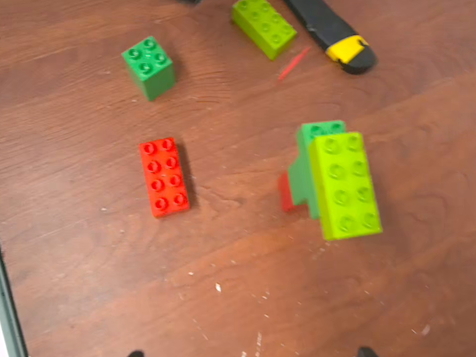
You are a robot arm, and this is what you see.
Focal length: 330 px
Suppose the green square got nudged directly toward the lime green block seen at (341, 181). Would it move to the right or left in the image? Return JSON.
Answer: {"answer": "right"}
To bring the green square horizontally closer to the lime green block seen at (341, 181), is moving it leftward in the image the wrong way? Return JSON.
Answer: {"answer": "yes"}
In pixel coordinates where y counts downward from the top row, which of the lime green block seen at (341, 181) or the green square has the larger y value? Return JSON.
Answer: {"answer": "the lime green block"}
